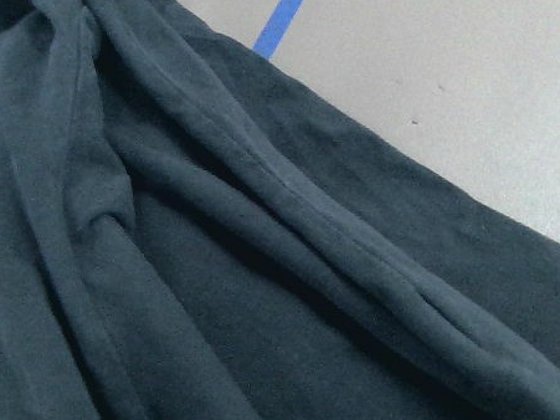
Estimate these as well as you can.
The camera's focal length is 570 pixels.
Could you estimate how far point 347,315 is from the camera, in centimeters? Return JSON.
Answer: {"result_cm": 18.3}
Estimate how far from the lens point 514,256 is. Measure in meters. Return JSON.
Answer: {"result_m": 0.206}
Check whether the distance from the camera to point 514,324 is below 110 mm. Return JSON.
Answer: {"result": false}
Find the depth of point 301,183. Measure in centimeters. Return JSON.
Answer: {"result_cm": 20.0}
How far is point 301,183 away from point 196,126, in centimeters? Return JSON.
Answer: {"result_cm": 4.2}
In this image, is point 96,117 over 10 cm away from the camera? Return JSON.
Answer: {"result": true}
